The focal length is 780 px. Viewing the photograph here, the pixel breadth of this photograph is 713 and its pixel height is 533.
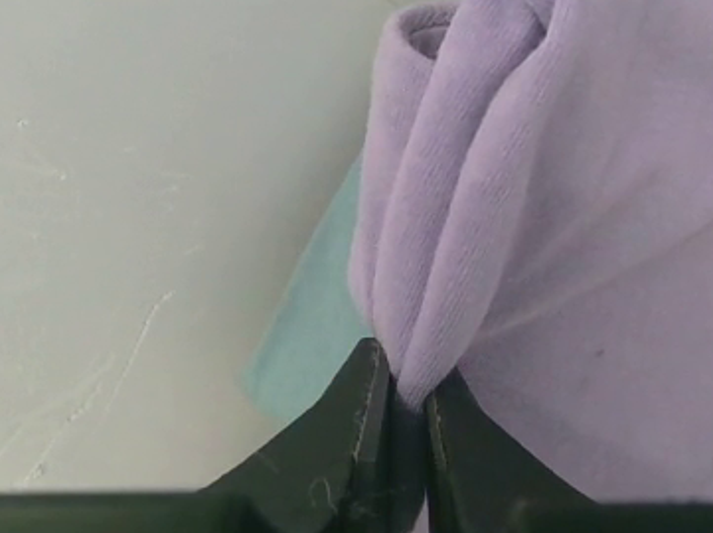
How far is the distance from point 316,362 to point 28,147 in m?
0.173

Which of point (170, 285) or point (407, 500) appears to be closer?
point (407, 500)

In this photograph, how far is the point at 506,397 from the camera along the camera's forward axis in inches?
5.53

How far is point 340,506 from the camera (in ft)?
0.247

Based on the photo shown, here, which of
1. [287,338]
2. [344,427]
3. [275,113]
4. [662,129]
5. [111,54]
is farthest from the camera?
[275,113]

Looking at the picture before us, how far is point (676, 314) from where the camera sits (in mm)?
142

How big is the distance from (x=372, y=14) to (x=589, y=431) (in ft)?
1.209

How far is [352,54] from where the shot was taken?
46.5 cm

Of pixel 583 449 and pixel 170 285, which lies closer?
pixel 583 449

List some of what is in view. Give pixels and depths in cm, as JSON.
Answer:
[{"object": "folded lavender t-shirt", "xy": [706, 239], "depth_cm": 13.6}]

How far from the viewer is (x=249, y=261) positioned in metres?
0.469

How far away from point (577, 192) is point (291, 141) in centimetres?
34.8

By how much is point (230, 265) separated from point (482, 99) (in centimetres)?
36.3

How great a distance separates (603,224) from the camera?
0.129m

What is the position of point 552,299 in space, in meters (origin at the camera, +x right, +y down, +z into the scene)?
(0.034, 0.006, 0.133)

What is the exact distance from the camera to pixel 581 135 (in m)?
0.120

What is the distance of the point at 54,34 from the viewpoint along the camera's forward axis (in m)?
0.370

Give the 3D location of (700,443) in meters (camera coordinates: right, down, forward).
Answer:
(0.070, 0.036, 0.153)
